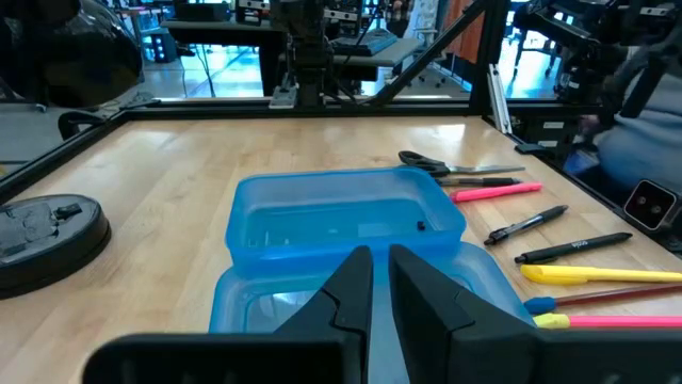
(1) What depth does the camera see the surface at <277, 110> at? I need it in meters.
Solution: approximately 0.725 meters
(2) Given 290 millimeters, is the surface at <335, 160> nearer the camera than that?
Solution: no
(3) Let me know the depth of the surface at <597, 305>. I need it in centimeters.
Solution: approximately 30.0 centimeters
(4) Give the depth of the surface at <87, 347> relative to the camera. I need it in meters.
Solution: approximately 0.252 meters
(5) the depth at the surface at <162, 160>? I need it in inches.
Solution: approximately 21.1 inches
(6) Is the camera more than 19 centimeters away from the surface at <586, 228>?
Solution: yes
